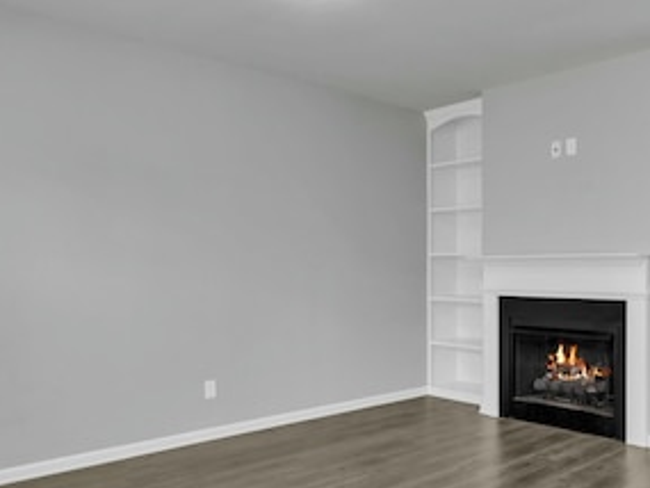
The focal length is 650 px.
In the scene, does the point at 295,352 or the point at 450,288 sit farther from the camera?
the point at 450,288

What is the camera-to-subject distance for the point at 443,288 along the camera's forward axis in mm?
6226

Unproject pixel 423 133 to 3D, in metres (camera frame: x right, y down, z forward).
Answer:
(0.98, -1.06, 6.25)

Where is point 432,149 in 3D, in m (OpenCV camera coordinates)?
(1.07, -0.91, 6.30)

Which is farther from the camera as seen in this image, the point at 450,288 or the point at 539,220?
the point at 450,288

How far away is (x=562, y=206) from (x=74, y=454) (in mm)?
3713

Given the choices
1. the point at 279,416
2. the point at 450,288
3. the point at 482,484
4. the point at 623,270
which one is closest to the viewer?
the point at 482,484

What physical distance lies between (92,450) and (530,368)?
3228 millimetres

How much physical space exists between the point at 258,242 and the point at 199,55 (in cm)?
139

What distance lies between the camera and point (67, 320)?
14.2ft

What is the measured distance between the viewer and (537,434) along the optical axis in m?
4.52

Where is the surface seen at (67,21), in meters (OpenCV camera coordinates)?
(-1.51, -1.34, 4.37)

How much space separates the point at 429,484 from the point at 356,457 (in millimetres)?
721

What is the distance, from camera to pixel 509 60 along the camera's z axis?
4580 millimetres

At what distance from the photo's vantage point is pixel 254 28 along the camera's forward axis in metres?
4.28

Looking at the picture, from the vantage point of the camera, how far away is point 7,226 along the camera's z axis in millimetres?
4151

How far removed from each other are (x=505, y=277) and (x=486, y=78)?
5.20ft

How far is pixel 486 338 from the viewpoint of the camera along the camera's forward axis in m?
5.21

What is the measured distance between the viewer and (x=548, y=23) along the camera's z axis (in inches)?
152

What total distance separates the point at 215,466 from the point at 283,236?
1.86 metres

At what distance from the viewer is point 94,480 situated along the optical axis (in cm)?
406

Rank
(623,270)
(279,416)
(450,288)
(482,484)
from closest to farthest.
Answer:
1. (482,484)
2. (623,270)
3. (279,416)
4. (450,288)
